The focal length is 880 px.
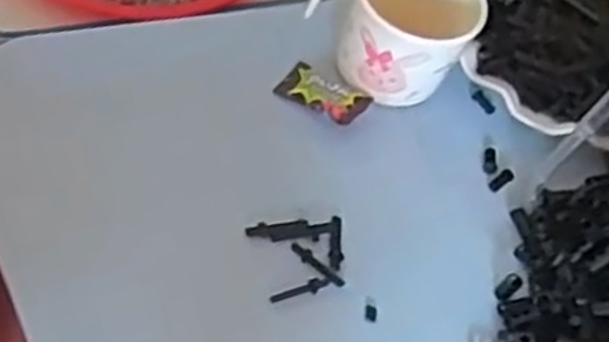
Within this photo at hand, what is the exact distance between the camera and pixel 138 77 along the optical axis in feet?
1.73

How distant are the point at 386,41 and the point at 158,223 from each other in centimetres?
16.9

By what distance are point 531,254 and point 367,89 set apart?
0.438ft

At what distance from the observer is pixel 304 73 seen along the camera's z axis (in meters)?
0.56

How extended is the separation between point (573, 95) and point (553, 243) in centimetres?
10.3

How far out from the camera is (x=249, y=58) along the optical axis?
1.824 ft

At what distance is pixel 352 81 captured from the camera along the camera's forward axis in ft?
1.79

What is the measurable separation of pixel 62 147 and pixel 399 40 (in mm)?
204

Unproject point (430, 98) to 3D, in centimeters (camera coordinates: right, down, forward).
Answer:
(7.8, -4.6, 57.3)

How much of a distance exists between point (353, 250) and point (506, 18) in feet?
0.69

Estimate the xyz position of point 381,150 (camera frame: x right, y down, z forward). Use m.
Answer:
(0.045, -0.013, 0.542)

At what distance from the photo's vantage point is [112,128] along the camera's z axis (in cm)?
50.4

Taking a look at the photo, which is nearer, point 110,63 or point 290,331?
point 290,331

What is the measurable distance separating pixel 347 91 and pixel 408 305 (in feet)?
0.45

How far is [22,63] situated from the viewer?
1.680 ft

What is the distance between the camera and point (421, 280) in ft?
1.64

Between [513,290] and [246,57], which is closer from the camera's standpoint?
[513,290]

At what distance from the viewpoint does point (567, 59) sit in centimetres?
57.4

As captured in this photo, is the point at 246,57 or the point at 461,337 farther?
the point at 246,57

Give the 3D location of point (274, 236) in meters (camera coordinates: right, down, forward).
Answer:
(-0.018, 0.037, 0.496)

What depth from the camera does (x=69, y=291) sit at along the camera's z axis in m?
0.46
